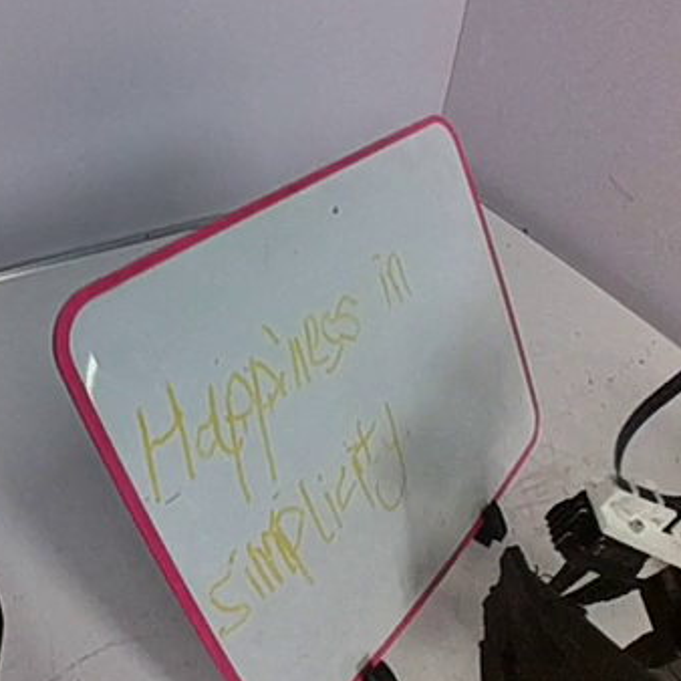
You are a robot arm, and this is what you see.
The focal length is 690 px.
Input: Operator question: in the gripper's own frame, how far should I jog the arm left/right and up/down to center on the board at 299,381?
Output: 0.027 meters right, then 0.117 meters down
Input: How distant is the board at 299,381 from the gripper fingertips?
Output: 0.252 meters
